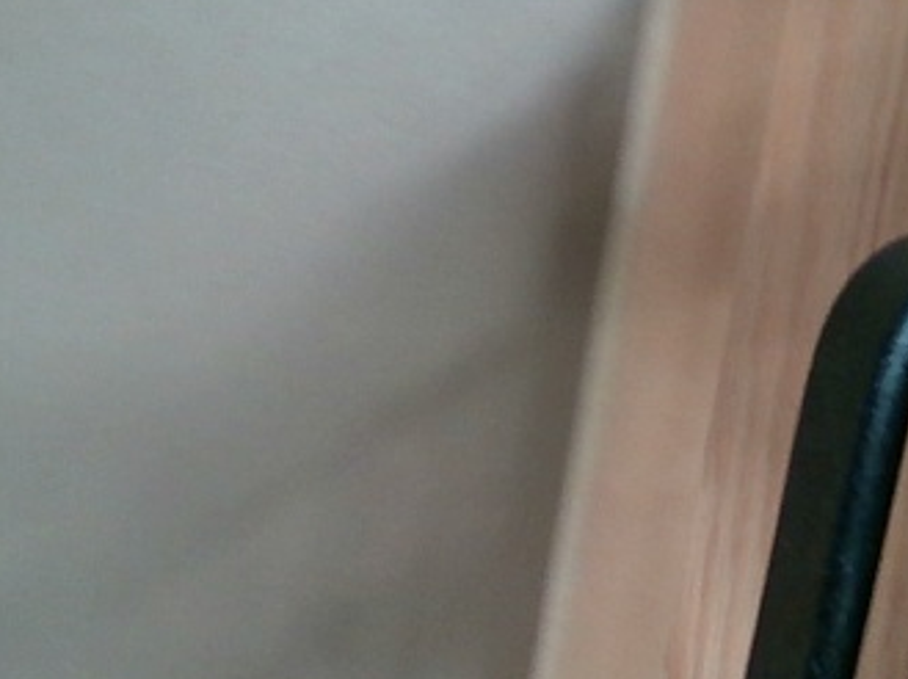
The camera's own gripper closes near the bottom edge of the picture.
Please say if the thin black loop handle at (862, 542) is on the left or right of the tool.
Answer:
right
